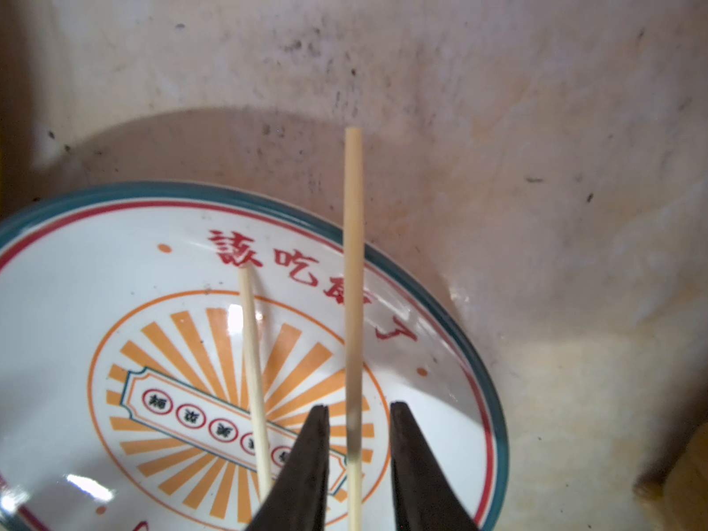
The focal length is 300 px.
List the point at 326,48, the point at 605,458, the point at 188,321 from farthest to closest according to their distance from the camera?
the point at 605,458 > the point at 188,321 > the point at 326,48

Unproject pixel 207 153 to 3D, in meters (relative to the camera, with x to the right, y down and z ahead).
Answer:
(-0.047, -0.034, 0.096)

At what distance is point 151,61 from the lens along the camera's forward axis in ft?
0.288

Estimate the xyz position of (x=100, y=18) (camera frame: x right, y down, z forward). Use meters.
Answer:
(-0.073, -0.066, 0.084)

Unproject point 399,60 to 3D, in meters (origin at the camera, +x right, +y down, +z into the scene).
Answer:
(0.013, -0.056, 0.086)

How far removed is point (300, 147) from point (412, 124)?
3.6 cm

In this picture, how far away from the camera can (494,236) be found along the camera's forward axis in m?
0.101

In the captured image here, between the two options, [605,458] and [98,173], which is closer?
[98,173]

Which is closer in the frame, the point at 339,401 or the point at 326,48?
the point at 326,48

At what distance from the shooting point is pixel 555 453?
0.441 feet

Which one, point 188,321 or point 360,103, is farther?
point 188,321

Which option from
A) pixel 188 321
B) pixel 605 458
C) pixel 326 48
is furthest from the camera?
pixel 605 458

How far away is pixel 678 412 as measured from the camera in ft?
0.399

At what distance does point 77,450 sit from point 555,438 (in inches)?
8.41

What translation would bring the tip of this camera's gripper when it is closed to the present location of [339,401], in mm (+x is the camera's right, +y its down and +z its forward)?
(-7, 3, 27)

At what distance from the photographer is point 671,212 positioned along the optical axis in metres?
0.097

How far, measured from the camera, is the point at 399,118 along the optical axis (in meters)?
0.091

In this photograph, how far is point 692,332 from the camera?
0.361 feet

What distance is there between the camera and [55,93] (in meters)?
0.091

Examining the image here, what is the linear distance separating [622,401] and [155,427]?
0.198 metres

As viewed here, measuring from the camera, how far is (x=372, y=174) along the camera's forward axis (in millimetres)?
96

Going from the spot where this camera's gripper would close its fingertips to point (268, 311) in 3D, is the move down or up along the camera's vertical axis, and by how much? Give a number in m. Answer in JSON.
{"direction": "up", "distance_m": 0.034}

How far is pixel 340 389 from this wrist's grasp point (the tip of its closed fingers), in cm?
2.5

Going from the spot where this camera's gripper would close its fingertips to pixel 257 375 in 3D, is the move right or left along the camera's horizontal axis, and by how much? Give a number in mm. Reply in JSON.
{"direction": "left", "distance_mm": 39}

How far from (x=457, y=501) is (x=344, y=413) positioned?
0.222 feet

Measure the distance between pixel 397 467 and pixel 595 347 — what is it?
0.091 metres

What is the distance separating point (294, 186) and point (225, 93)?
0.107 feet
